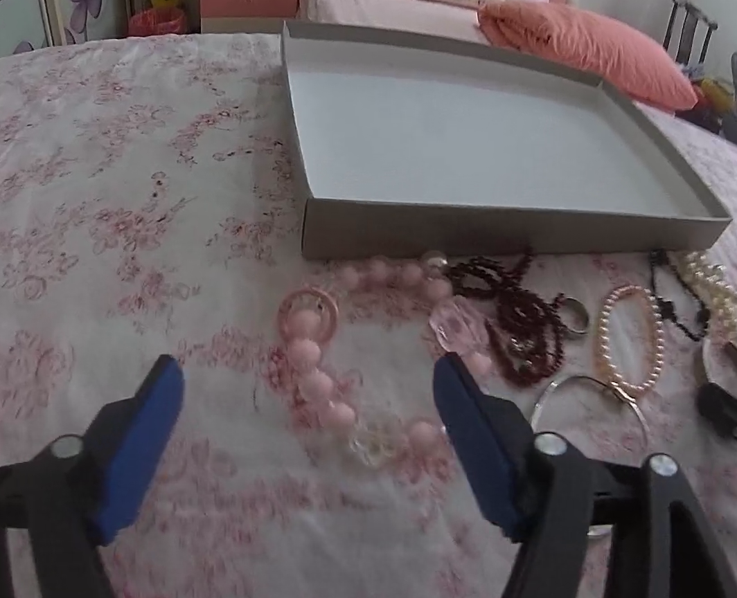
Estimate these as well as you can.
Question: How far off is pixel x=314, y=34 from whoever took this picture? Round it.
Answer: 28 centimetres

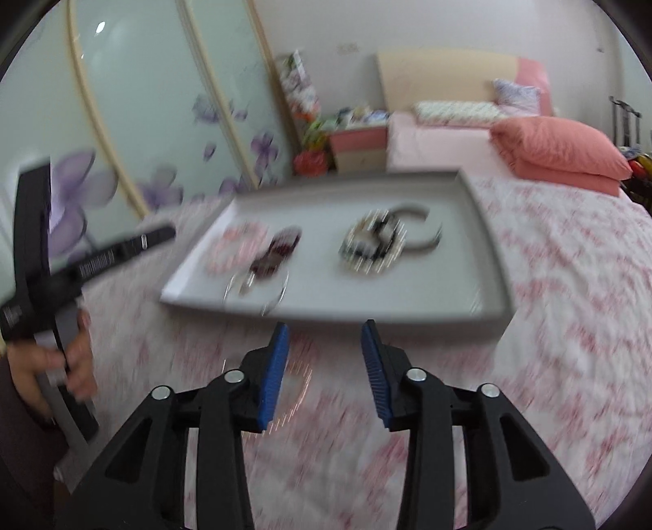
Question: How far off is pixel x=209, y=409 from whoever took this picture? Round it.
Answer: 6 centimetres

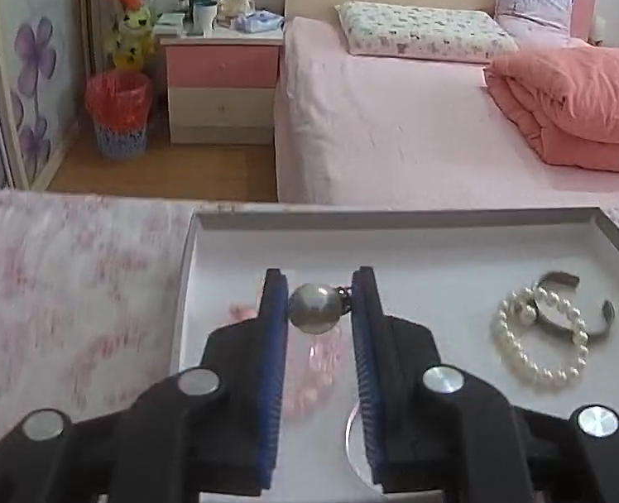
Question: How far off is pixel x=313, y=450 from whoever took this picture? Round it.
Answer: 25 centimetres

